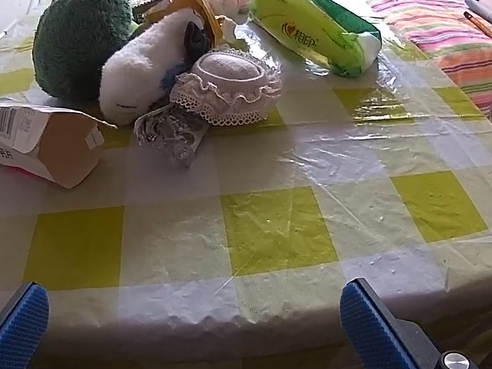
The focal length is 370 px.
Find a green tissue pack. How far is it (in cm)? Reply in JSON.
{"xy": [314, 29], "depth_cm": 29.9}
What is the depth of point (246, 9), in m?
0.364
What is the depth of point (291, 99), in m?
0.289
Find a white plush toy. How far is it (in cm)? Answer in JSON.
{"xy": [137, 71], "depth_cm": 22.9}
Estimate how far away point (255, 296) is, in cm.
17.0
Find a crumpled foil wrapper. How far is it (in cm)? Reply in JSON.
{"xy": [170, 134], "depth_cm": 24.3}
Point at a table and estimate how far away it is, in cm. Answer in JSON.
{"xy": [251, 224], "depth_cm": 20.2}
